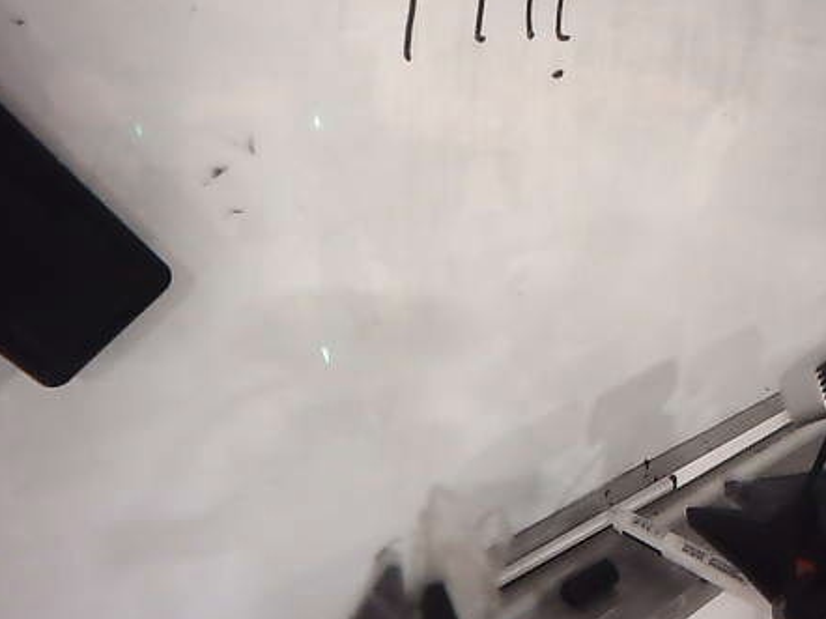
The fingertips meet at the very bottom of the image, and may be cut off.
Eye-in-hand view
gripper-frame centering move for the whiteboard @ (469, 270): Left: 0.002 metres, down: 0.110 metres.
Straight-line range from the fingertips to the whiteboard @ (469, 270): 0.284 metres.
